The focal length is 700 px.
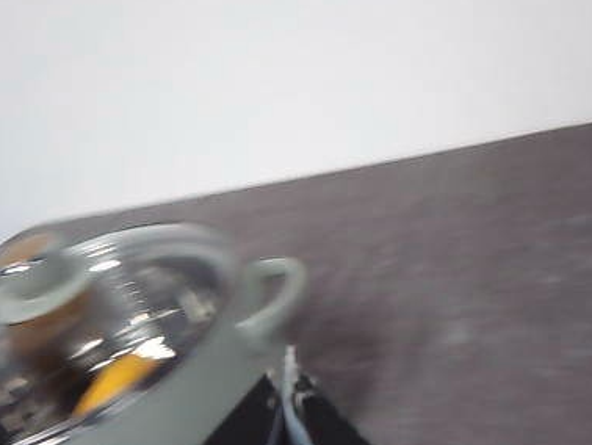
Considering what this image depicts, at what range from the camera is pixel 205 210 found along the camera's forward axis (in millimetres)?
930

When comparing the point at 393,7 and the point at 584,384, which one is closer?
the point at 584,384

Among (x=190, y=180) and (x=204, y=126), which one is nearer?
(x=204, y=126)

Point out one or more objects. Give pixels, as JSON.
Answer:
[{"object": "corn", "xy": [118, 381]}]

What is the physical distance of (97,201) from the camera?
3.506 ft

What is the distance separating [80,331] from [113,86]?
1.594ft

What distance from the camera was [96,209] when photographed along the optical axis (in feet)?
3.537

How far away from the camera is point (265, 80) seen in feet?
2.835

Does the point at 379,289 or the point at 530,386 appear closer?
the point at 530,386

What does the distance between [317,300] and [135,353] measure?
176mm

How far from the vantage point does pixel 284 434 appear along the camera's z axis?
0.107 meters

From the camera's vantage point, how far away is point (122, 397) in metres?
0.362

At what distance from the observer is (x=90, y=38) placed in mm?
910

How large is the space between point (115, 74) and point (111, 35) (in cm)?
5.4

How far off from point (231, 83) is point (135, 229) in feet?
1.259

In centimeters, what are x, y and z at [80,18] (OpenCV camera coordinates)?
(-27.0, -25.6, 89.7)

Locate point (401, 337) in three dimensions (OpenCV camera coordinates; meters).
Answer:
(0.082, 0.090, 0.548)

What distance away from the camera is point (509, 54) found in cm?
75.3
